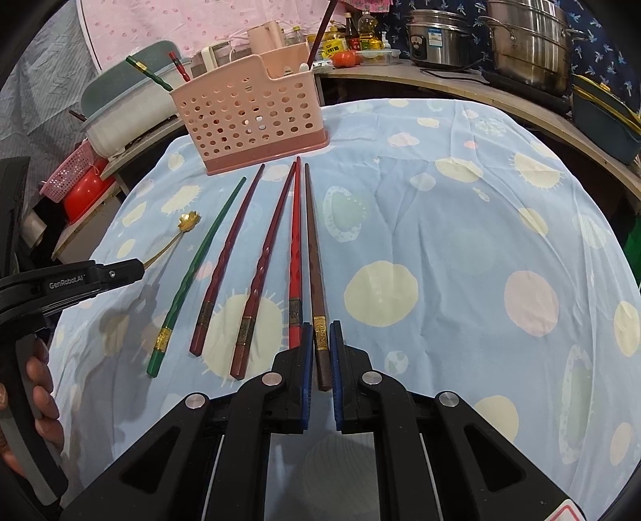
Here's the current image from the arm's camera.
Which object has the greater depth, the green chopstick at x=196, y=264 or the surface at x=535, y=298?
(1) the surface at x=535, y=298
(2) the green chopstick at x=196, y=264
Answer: (2) the green chopstick at x=196, y=264
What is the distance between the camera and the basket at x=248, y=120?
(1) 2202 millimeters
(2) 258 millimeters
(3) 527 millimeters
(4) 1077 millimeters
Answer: (2) 258 millimeters
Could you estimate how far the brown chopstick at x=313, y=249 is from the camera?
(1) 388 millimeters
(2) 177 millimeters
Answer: (2) 177 millimeters
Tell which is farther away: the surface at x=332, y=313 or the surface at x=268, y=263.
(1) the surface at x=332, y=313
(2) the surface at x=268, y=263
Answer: (2) the surface at x=268, y=263
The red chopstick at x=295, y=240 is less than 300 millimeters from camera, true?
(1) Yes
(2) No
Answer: (1) Yes
